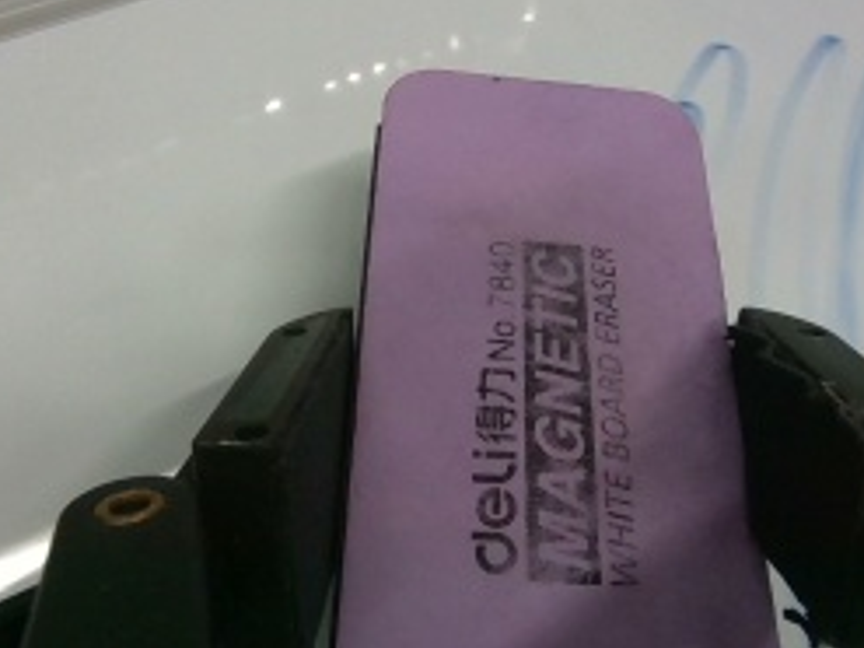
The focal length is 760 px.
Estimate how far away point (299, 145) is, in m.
0.147
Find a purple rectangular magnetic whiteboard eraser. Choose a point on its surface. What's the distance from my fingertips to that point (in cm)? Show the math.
Where the fingertips would meet: pixel (537, 394), depth ≈ 11.4 cm
Purple rectangular magnetic whiteboard eraser: pixel (557, 635), depth ≈ 7.6 cm
Ahead = object depth − fingertip depth = 7.6 − 11.4 = -3.8 cm
Right of the fingertips ≈ -0.1 cm
Down from the fingertips ≈ 2.2 cm
Total distance = √(ahead² + right² + down²) = √((-3.8)² + (-0.1)² + 2.2²) = 4.4 cm
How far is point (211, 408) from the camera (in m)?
0.121
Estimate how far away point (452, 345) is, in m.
0.088
